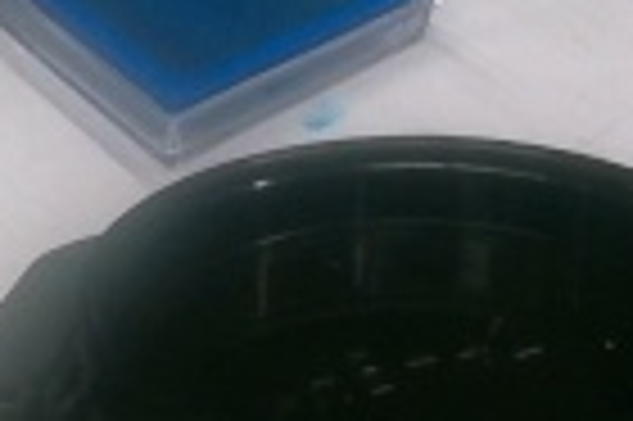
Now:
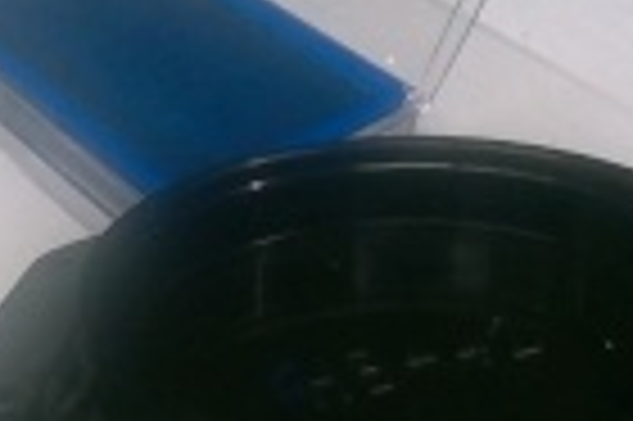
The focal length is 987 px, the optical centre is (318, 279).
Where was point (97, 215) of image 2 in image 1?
[87, 108]
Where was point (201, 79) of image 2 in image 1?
out of view
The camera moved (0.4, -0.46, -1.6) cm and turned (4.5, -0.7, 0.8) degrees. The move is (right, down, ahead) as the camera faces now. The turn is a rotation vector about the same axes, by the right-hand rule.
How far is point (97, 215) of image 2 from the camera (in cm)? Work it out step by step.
Same point in image 1: (87, 108)
Lens distortion: small
With the camera's turn undone = (87, 108) rotated by (-4.5, 0.7, -0.8) degrees = (100, 190)
Disparity in y = 190 − 215 = -25 px
Pixels from centre = 190 − 279 = -89 px
Depth = (focal length × move down − pixels from centre × move ahead) / disparity = (987 × (-0.46) − (-89) × (-1.6)) / (-25) = (-454.02 − 142.4) / (-25) = -596.42 / (-25) = 23.9 cm
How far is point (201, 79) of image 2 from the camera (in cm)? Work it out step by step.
Same point in image 1: out of view, so can't triangulate
Depth ≈ 26.1 cm
